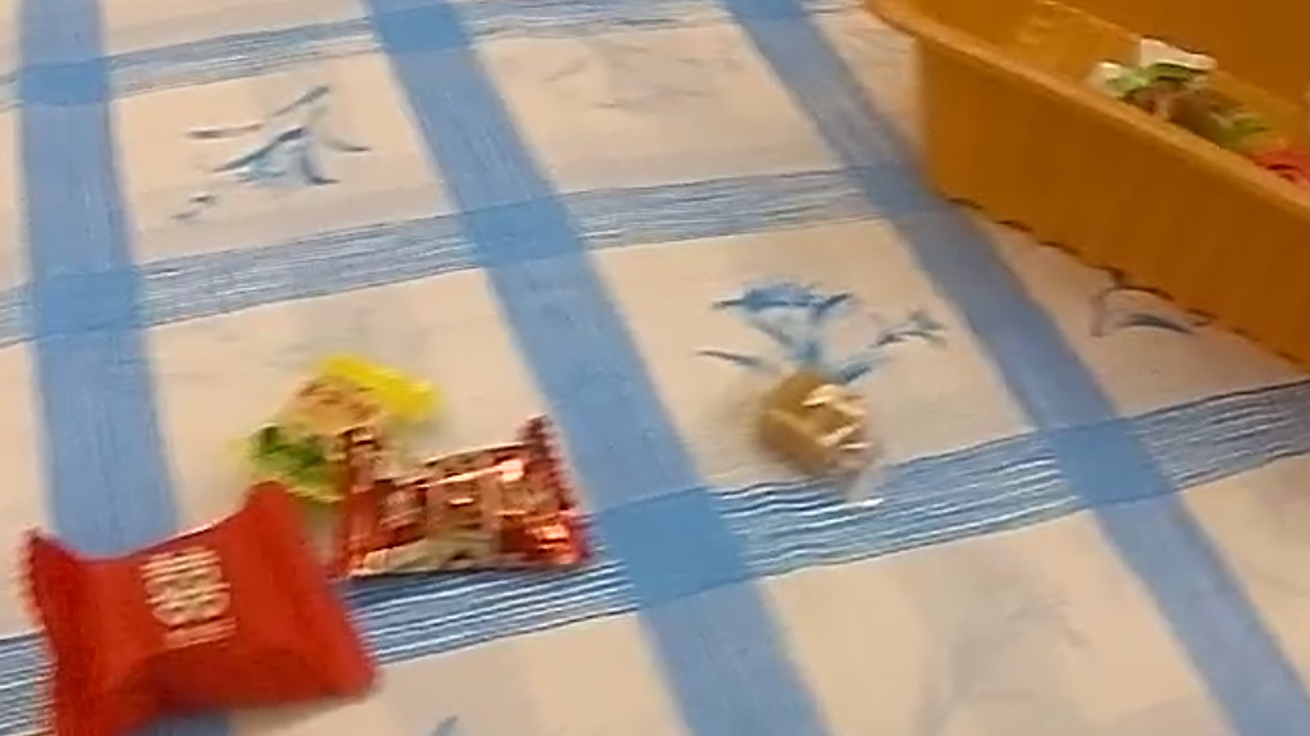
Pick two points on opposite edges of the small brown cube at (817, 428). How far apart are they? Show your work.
True size ≈ 3.1 cm
Edge pixels: (763, 393), (869, 461)
Apparent size = √((869 − 763)² + (461 − 393)²) = 126 px
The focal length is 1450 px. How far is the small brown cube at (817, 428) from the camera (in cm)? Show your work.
Depth = focal length × true size / apparent size = 1450 × 3.1 / 126 = 35.7 cm
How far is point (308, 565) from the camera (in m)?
0.289
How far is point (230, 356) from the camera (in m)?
0.346
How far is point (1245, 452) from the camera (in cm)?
35.8
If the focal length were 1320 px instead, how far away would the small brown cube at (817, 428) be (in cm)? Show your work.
Depth = focal length × true size / apparent size = 1320 × 3.1 / 126 = 32.5 cm
